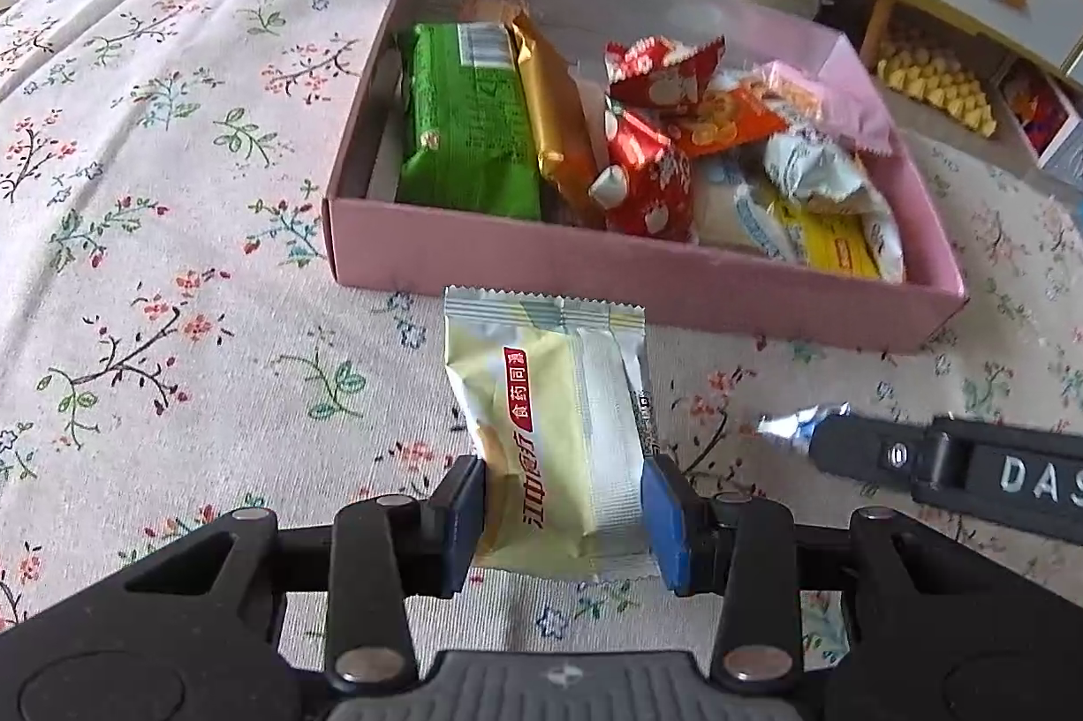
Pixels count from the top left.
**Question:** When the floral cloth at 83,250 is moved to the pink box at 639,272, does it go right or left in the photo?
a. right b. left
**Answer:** a

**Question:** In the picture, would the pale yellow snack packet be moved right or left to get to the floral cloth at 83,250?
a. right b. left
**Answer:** b

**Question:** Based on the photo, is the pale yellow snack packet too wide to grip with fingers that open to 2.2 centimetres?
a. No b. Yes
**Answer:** b

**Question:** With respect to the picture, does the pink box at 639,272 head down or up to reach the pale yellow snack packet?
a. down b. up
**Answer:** a

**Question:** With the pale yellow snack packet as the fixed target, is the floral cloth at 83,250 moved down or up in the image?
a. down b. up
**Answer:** a

